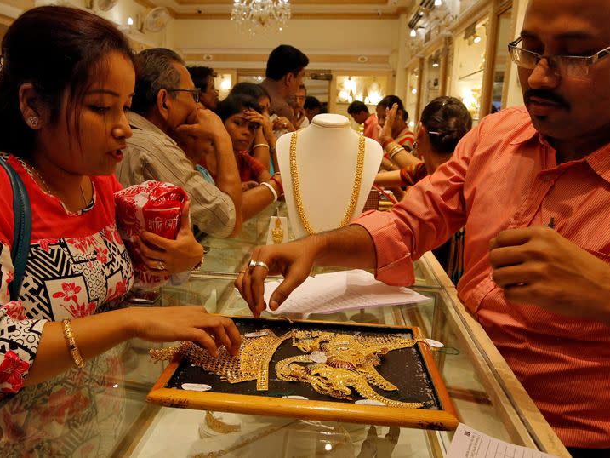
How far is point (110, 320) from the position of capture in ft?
2.60

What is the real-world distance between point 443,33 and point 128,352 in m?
6.32

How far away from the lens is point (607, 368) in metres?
0.98

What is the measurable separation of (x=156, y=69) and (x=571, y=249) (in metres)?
1.50

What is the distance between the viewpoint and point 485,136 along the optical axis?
1319 mm

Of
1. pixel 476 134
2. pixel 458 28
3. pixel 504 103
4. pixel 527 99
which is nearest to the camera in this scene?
pixel 527 99

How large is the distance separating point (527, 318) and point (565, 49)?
562 millimetres

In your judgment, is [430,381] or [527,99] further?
[527,99]

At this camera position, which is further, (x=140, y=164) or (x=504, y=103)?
(x=504, y=103)

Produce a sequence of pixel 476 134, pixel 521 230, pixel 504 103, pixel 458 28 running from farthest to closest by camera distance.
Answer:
pixel 458 28 > pixel 504 103 > pixel 476 134 > pixel 521 230

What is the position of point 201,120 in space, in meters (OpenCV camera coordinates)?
(-0.44, -0.46, 1.97)

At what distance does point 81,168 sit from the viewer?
987 mm

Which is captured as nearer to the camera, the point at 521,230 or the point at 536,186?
the point at 521,230

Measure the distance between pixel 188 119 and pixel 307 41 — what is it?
957cm

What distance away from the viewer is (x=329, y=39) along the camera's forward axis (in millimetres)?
10606

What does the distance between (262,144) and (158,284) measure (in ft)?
6.17

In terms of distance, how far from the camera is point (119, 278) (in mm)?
1073

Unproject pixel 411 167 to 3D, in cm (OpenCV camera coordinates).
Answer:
(71, -41, 317)

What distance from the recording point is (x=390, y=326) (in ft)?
3.57

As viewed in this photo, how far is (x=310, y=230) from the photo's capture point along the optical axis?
6.31 ft

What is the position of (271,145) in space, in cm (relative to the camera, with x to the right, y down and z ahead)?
(-22, -55, 311)

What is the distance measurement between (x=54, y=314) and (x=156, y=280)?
341 mm

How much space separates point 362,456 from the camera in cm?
83
